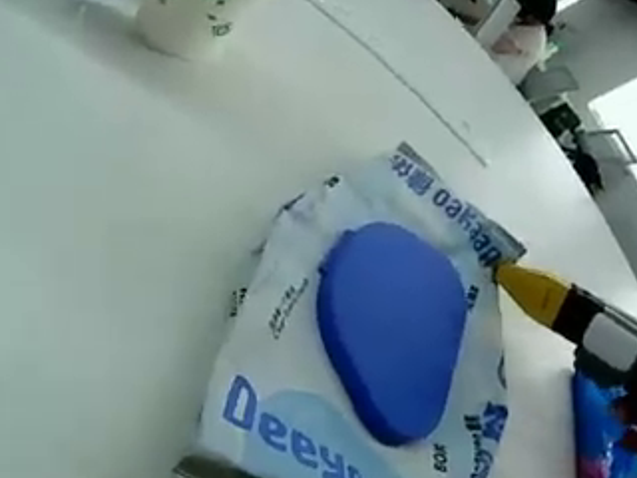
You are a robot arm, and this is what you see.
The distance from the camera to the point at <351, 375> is 13.5 cm.
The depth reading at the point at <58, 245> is 11.4 cm.
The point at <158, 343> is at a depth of 11.8 cm.
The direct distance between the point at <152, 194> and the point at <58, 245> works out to 3.9 cm.
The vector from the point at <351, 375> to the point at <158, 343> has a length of 6.4 cm.
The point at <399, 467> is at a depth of 12.7 cm.
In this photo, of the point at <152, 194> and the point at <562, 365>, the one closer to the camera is the point at <152, 194>.
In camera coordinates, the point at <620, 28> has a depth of 330.3 cm.
